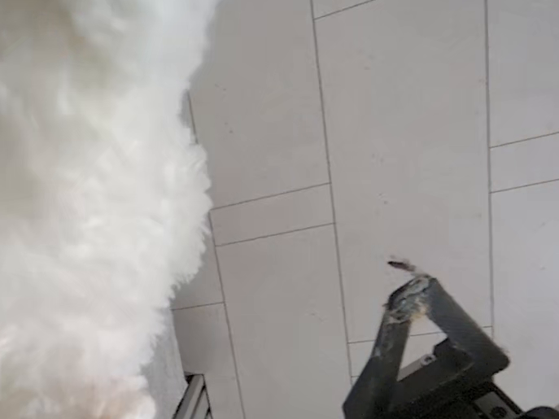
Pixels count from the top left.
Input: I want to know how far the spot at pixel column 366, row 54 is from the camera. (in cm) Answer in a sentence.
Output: The spot at pixel column 366, row 54 sits 58.4 centimeters from the camera.
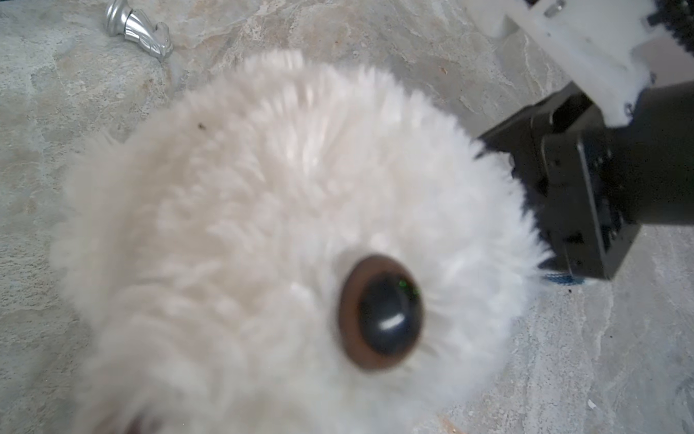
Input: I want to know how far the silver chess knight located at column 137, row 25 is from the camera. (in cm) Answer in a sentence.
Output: The silver chess knight located at column 137, row 25 sits 23.3 centimeters from the camera.
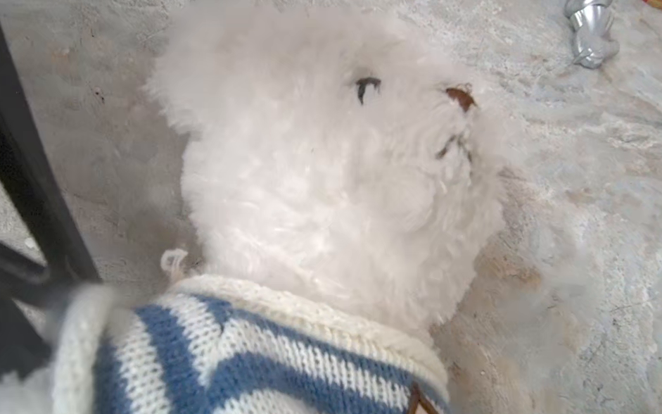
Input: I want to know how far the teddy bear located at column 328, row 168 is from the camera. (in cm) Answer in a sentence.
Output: The teddy bear located at column 328, row 168 sits 14.4 centimeters from the camera.
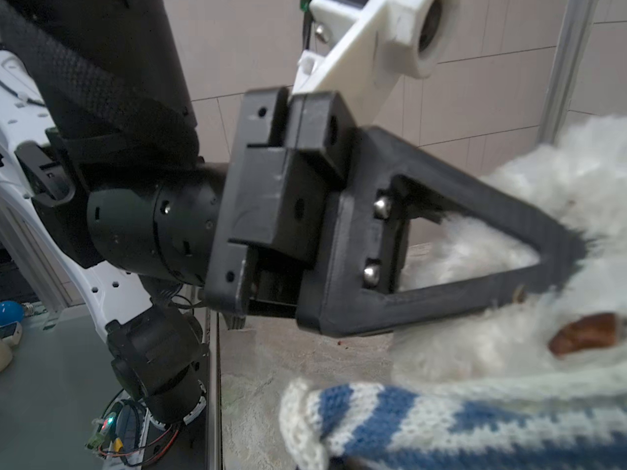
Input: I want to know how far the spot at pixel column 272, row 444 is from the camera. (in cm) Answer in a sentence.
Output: The spot at pixel column 272, row 444 sits 36.2 centimeters from the camera.
